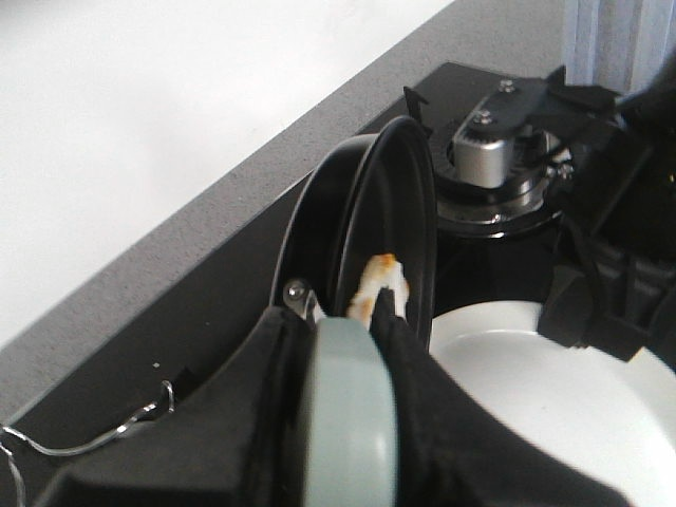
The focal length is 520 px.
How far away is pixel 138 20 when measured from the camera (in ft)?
1.599

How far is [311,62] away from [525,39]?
0.930 ft

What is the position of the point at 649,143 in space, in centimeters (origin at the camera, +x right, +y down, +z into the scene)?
(13.4, -3.7, 22.5)

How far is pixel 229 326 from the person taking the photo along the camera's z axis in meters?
0.475

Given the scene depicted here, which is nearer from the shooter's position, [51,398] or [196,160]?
[51,398]

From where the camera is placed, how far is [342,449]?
0.075 m

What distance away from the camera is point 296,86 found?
2.128 ft

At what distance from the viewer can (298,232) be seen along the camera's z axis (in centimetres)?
15.2

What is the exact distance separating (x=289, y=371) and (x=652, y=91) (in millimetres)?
210

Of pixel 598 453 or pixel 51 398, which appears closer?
pixel 598 453

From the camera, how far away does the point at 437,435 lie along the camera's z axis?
0.229 ft

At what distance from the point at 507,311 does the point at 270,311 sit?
285 mm

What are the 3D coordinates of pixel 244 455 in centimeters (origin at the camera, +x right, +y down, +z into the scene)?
(-1.1, 2.7, 6.2)

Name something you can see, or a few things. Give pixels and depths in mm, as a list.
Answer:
- plate [549,390]: 335 mm

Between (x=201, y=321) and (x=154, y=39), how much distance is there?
0.903ft

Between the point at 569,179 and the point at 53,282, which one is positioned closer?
the point at 569,179

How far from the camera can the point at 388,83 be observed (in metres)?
0.697

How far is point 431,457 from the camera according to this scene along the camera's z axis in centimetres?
6.6
